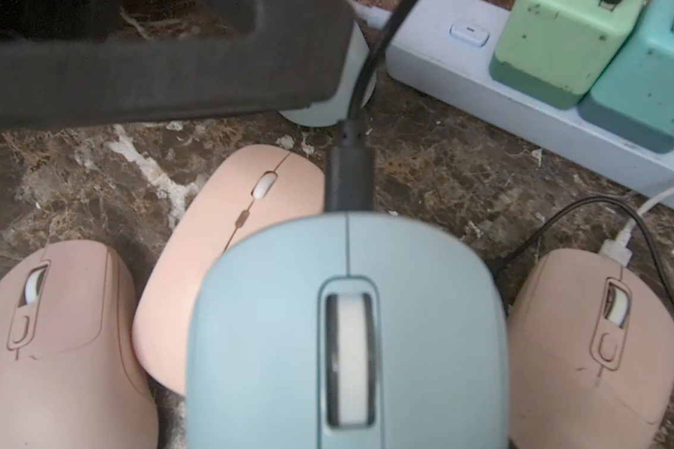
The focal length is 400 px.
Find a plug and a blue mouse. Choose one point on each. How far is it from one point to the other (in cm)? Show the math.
Plug: pixel (564, 33), depth ≈ 14.8 cm
Blue mouse: pixel (346, 398), depth ≈ 6.0 cm
Gap across the image ≈ 11.9 cm
Depth gap = 14.8 − 6.0 = 8.8 cm
Straight-line distance = √(gap across the image² + depth gap²) = √(11.9² + 8.8²) = 14.8 cm
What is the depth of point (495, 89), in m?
0.187
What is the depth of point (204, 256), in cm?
17.0
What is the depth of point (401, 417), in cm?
6.0
